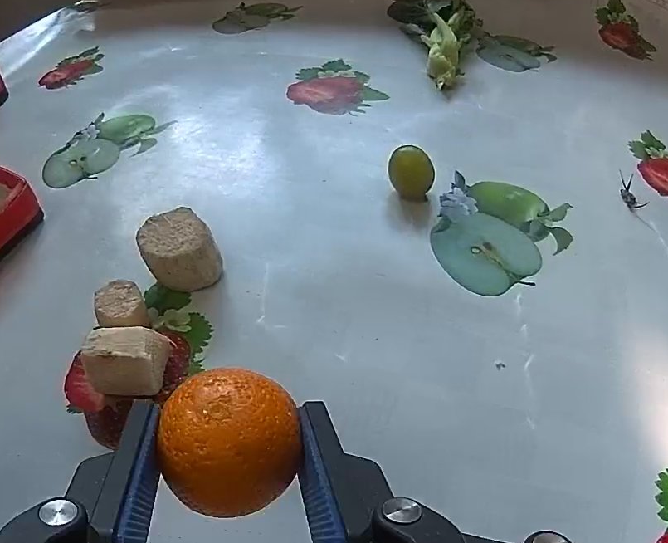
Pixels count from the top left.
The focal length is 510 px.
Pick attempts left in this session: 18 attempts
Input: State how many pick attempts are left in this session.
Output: There are 18 attempts left in this session.
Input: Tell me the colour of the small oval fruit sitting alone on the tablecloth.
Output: The small oval fruit is yellowish green.
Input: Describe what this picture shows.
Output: A dark two-fingered gripper holds an orange above a fruit-patterned tablecloth, with three pale beige chunks, a small green fruit and a few other items lying on it.
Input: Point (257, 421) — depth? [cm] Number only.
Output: 10.2
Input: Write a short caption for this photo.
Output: Gripper holding an orange over a fruit-print tablecloth
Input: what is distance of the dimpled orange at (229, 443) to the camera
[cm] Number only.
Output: 9.8
